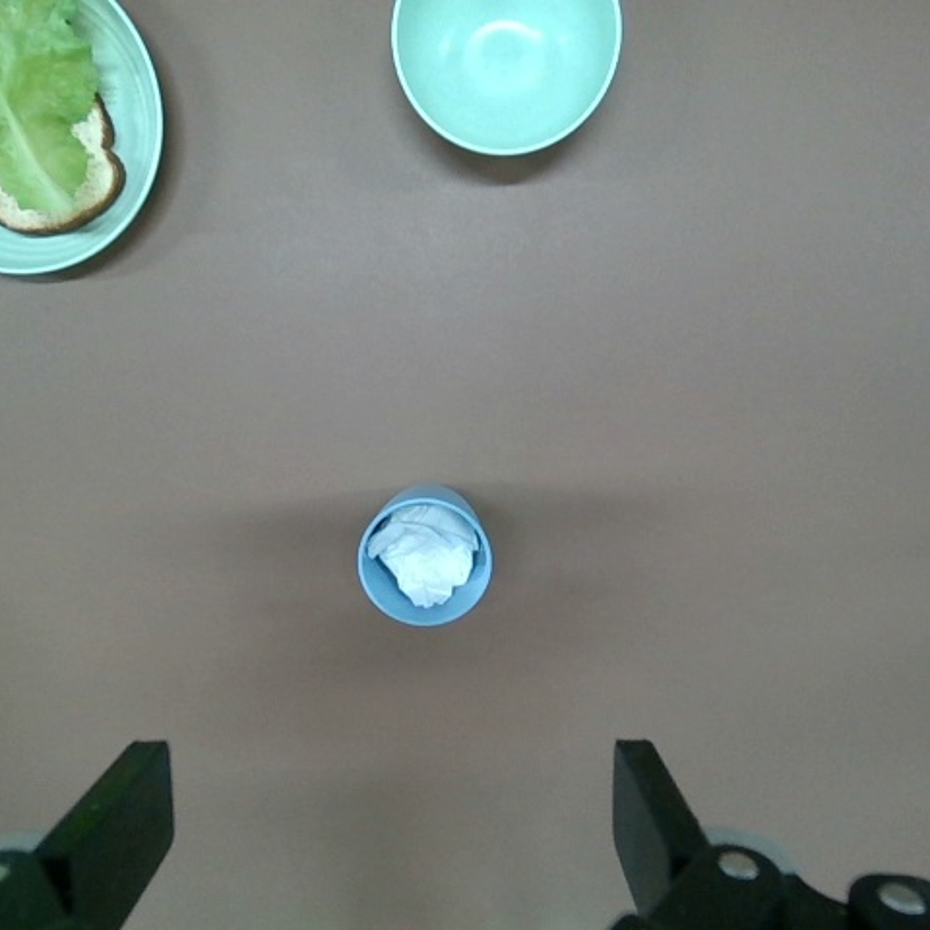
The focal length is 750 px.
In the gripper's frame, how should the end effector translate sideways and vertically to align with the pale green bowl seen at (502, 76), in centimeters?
It's 4.9 cm right and 28.8 cm up.
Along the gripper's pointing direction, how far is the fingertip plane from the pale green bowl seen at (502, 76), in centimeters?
34.0 cm or so.
